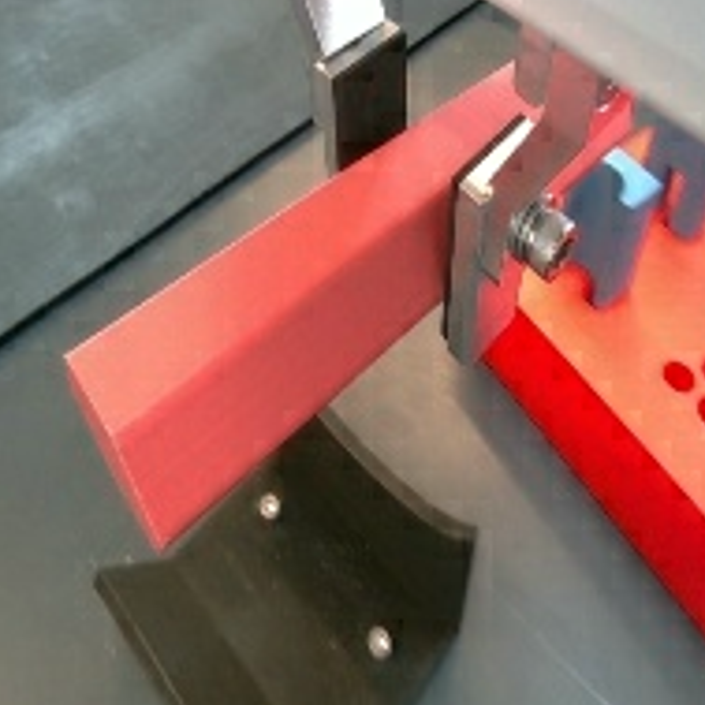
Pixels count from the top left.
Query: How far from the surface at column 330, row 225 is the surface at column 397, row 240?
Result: 1.6 centimeters
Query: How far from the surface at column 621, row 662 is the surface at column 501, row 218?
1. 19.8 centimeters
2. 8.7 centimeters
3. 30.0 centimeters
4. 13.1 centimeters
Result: 1
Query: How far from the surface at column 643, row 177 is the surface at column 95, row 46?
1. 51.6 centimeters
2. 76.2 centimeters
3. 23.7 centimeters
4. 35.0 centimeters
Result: 4
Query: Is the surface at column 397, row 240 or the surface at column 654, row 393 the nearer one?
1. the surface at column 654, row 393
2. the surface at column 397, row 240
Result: 2
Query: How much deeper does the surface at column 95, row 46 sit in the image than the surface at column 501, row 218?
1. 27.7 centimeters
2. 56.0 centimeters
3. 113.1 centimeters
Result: 1
